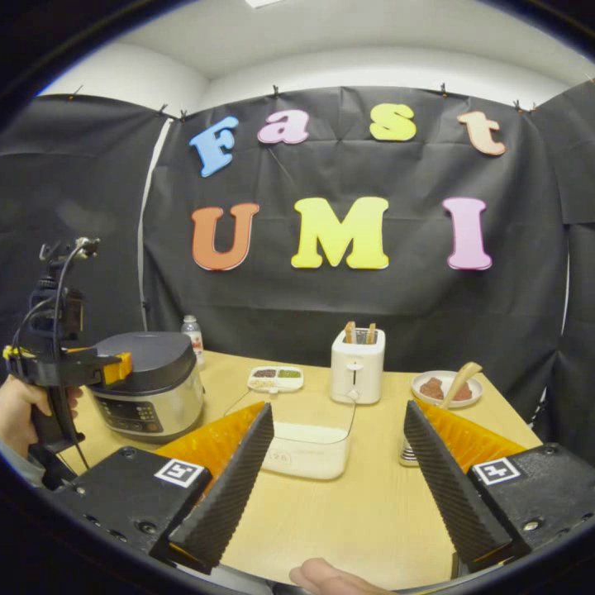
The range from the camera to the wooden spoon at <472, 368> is 41.7 cm.
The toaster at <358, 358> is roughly 12.3 cm across.
